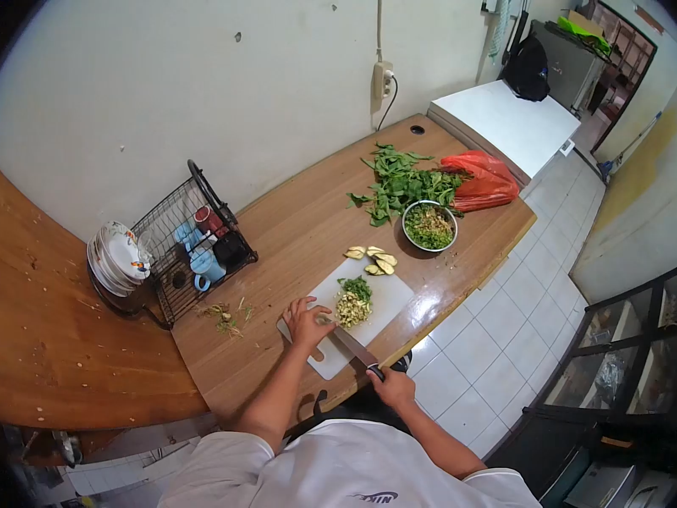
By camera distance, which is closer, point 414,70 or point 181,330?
point 181,330

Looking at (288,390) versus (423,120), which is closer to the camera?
(288,390)

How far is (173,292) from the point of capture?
787 mm

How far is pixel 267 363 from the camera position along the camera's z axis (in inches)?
27.61

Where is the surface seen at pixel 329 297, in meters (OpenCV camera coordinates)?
(-0.029, 0.128, 0.768)

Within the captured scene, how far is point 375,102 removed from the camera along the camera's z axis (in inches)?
35.20

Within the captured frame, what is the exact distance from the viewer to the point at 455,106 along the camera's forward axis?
0.96 m

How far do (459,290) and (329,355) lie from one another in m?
0.45

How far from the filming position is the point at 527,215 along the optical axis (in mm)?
831

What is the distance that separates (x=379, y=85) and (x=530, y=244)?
60.27 inches

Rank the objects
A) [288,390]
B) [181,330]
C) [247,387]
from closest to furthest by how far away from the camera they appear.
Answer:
[288,390], [247,387], [181,330]

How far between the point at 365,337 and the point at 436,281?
282mm

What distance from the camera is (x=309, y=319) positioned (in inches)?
25.45

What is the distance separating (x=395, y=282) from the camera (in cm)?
77.3

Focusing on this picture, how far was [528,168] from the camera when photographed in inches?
32.70

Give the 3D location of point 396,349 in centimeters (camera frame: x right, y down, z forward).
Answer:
(16.4, 27.2, 69.1)

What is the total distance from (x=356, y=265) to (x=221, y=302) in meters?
0.45

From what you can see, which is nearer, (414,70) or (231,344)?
(231,344)

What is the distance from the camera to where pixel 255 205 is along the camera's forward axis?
92.5 cm

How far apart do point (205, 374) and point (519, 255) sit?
189.1 centimetres

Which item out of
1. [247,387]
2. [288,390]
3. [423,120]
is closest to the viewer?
[288,390]

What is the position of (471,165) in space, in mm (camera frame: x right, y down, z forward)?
(445, -303, 761)

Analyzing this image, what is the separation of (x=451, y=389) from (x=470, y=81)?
1.75 m
